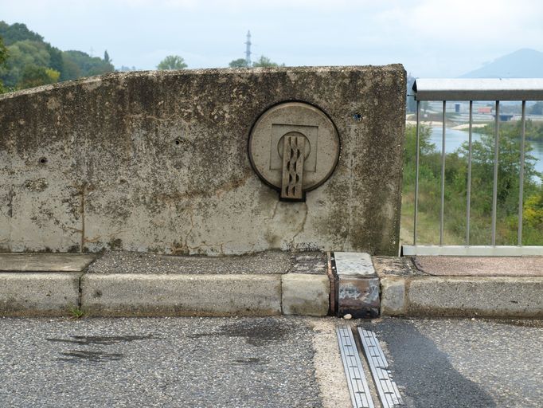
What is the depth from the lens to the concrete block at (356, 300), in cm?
432.0
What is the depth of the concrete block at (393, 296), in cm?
432.0
